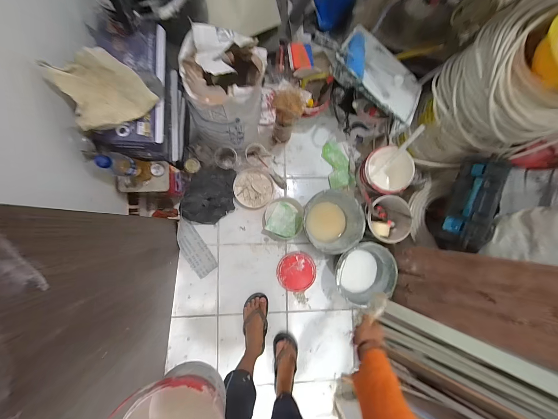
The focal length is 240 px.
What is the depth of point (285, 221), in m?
1.00
